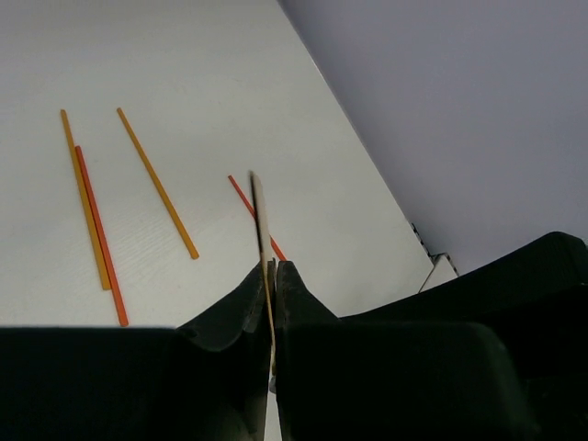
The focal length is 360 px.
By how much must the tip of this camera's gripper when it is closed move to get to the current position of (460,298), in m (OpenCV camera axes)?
(0.071, 0.011, -0.012)

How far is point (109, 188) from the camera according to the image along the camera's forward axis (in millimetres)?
367

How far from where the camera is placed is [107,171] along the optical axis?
1.216 feet

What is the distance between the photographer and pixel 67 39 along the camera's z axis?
14.87 inches

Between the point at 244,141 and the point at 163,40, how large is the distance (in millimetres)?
158

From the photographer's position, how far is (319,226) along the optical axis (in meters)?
0.530

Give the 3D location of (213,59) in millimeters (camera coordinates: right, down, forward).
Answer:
(-105, -228, 488)

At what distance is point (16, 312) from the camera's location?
299 millimetres

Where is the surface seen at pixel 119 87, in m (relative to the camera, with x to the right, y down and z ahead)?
(-0.191, -0.155, 0.399)

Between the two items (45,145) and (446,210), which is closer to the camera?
(45,145)

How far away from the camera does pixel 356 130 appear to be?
68.5 cm

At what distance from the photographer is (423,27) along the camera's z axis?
53.2 centimetres

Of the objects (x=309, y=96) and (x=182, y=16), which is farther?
(x=309, y=96)

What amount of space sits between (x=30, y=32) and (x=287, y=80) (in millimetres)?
330

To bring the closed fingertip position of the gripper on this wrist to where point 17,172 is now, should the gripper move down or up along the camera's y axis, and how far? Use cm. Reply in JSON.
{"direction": "up", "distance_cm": 6.6}

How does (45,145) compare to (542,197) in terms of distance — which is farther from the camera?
(542,197)

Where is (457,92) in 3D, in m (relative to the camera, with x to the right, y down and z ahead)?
(0.257, -0.207, 0.550)

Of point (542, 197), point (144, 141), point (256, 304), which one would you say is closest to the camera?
point (256, 304)

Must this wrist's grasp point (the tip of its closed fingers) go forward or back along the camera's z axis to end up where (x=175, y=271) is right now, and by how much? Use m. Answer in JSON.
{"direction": "forward", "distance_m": 0.239}

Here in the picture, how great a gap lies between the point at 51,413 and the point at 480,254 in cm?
73.9

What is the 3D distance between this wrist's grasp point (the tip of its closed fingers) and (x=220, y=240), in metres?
0.290

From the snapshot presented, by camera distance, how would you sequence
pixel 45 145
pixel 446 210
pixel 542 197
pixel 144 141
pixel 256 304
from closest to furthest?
1. pixel 256 304
2. pixel 45 145
3. pixel 144 141
4. pixel 542 197
5. pixel 446 210

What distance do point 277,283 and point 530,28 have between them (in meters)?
0.543

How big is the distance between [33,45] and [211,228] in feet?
0.841

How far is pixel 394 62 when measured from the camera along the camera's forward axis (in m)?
0.582

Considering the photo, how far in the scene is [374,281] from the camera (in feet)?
1.876

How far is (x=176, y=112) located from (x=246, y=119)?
10.0 cm
